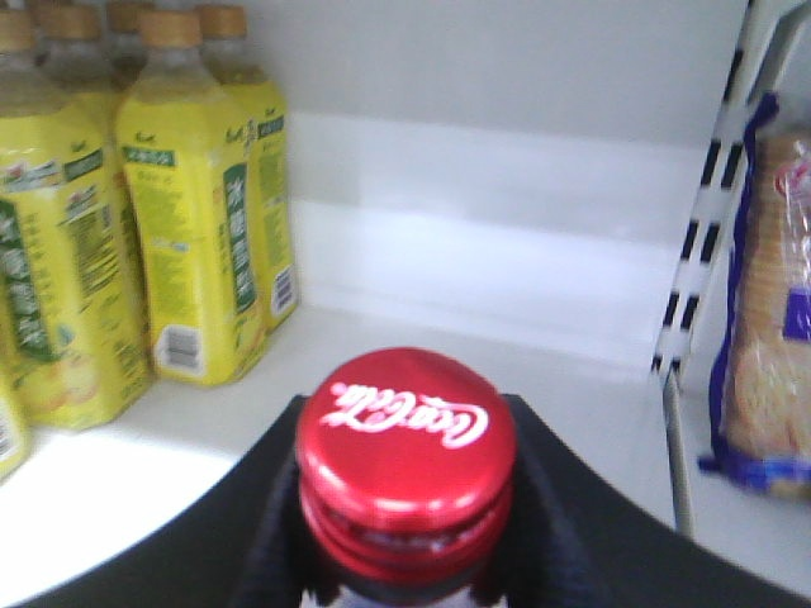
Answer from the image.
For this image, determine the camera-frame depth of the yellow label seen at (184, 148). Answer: 12.9 in
